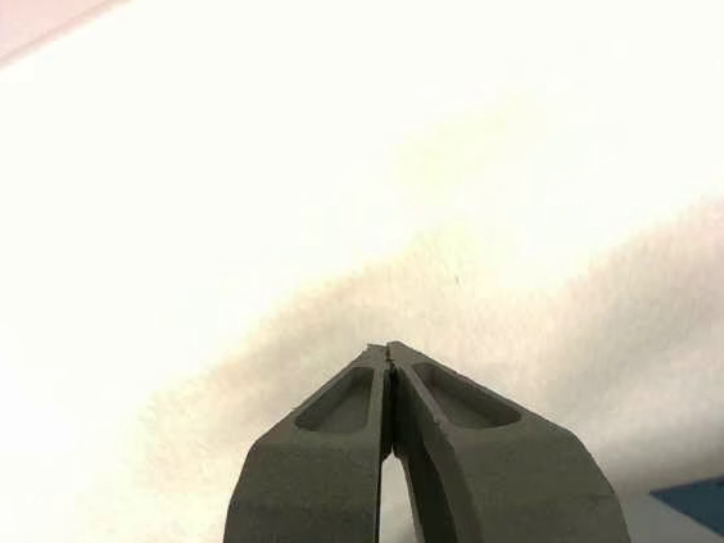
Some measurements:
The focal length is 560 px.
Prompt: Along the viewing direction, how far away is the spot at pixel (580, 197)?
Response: 24.7 centimetres

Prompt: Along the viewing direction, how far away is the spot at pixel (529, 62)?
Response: 25.4 centimetres

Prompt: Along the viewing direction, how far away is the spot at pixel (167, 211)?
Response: 24.8 centimetres

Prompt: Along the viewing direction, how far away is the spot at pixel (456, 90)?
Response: 25.3 centimetres

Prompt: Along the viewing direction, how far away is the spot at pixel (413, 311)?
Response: 24.3 centimetres

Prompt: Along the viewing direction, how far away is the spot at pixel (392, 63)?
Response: 25.4 centimetres

